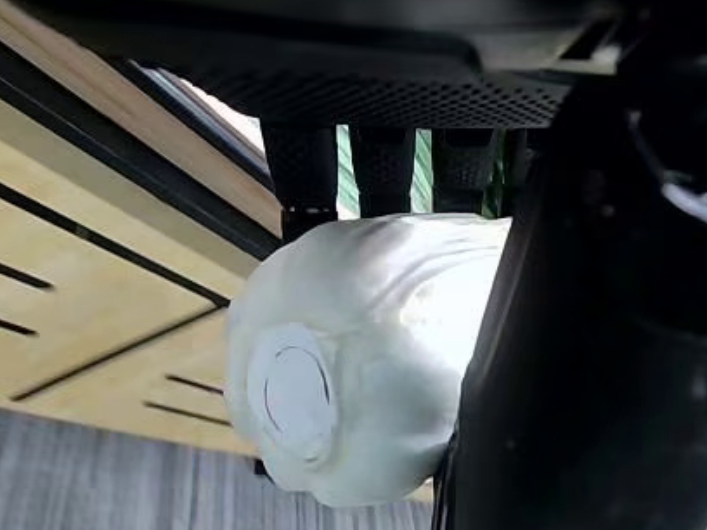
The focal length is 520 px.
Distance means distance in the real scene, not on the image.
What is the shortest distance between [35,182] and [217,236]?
0.120 m

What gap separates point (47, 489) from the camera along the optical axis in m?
0.810

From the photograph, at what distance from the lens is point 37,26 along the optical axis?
29.2 centimetres

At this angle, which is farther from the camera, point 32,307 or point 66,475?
point 66,475

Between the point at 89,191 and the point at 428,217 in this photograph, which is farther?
the point at 89,191

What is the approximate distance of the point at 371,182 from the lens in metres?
0.148

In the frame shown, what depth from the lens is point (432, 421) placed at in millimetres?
93

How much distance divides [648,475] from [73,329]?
2.002ft

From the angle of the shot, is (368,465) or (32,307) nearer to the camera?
(368,465)

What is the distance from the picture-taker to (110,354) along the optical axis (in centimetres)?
63.8

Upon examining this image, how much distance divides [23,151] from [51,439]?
0.607 meters

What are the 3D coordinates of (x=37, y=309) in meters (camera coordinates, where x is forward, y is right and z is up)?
(0.536, -0.284, -0.040)

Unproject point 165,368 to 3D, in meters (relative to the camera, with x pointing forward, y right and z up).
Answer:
(0.683, -0.221, -0.124)

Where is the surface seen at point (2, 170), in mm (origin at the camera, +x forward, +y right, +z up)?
(389, -227, 63)

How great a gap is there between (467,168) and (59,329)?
549 mm

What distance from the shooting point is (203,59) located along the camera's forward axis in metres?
0.069

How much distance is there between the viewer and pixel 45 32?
29.3cm

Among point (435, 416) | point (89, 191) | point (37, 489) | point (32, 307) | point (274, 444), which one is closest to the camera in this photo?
point (435, 416)

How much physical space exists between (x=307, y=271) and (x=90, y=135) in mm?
284

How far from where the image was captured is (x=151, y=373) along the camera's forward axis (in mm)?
694

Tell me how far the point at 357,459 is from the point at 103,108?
304mm

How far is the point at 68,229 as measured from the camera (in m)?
0.443

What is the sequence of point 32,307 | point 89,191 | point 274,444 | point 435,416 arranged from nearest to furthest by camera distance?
point 435,416
point 274,444
point 89,191
point 32,307
